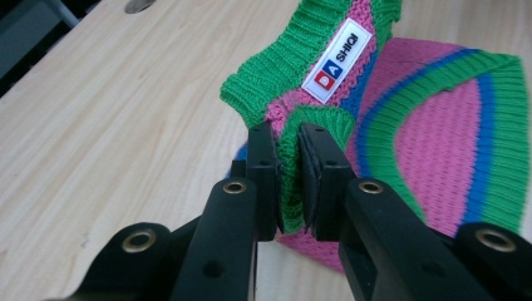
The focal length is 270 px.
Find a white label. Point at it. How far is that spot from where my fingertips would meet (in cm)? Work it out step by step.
Where the fingertips would meet: pixel (290, 155), depth ≈ 11.2 cm
White label: pixel (324, 79), depth ≈ 12.2 cm
Forward = object depth - fingertip depth = 12.2 - 11.2 = 1.0 cm
Right of the fingertips ≈ 1.6 cm
Down from the fingertips ≈ -3.4 cm
Total distance = √(forward² + right² + down²) = √(1.0² + 1.6² + (-3.4)²) = 3.9 cm
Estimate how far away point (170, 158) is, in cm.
20.4
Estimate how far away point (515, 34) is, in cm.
18.5
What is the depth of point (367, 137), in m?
0.164
